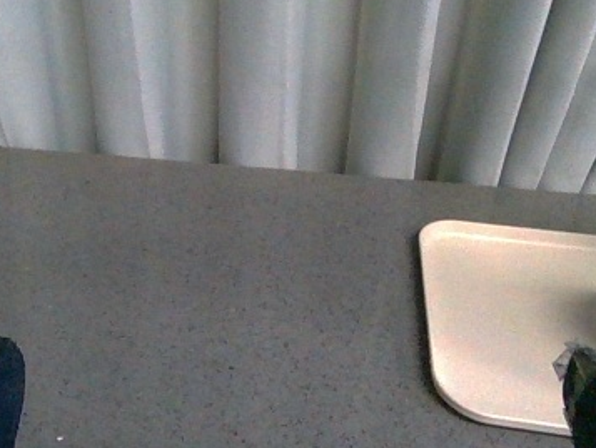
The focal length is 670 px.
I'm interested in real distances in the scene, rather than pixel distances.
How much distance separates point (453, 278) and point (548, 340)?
0.287 ft

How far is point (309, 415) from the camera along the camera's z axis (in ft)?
1.313

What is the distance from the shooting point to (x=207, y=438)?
0.377 metres

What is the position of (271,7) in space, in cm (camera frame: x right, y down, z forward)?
(-2.4, -19.3, 59.5)

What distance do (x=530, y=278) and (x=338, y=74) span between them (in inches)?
10.50

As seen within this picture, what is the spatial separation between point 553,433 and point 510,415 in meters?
0.025

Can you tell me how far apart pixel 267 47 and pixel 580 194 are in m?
0.350

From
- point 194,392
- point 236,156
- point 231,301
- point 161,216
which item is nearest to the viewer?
point 194,392

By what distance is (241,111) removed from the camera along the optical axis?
0.664 m

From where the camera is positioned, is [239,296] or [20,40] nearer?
[239,296]

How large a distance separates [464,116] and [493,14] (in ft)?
0.342

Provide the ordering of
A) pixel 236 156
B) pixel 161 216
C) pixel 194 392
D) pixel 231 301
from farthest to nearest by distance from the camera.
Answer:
pixel 236 156 → pixel 161 216 → pixel 231 301 → pixel 194 392

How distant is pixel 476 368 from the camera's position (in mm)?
449

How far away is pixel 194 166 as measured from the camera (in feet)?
2.302

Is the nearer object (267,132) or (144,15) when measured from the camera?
(144,15)

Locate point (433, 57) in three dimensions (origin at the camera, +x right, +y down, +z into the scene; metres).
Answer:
(0.125, -0.155, 0.638)

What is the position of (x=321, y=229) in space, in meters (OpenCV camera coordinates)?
(0.020, 0.005, 0.597)

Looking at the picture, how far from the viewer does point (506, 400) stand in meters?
0.426

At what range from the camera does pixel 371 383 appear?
43.0 centimetres

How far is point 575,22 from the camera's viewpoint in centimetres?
58.2

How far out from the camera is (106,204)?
0.610m

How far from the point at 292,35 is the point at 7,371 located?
0.565 meters

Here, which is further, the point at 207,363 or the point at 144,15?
the point at 144,15
